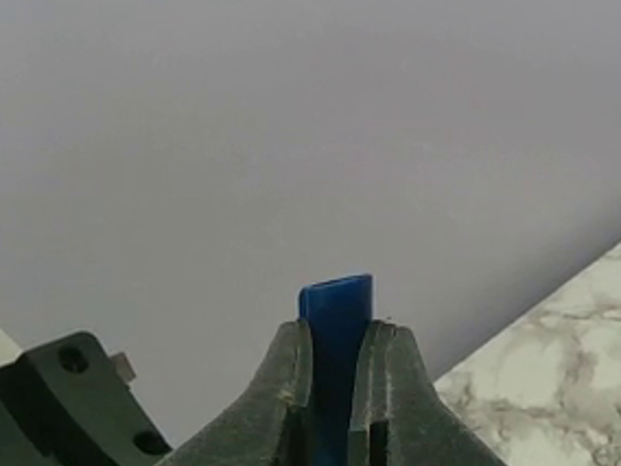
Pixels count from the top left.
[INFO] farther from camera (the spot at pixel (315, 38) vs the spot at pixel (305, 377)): spot at pixel (315, 38)
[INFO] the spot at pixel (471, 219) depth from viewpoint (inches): 31.5
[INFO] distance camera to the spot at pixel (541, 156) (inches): 32.2
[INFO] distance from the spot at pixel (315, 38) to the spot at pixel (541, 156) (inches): 9.8
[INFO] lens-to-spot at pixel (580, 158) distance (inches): 32.8
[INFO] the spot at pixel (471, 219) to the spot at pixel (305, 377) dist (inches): 27.7
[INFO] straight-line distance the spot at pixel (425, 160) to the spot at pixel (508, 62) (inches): 5.0
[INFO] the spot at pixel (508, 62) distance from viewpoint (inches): 31.4
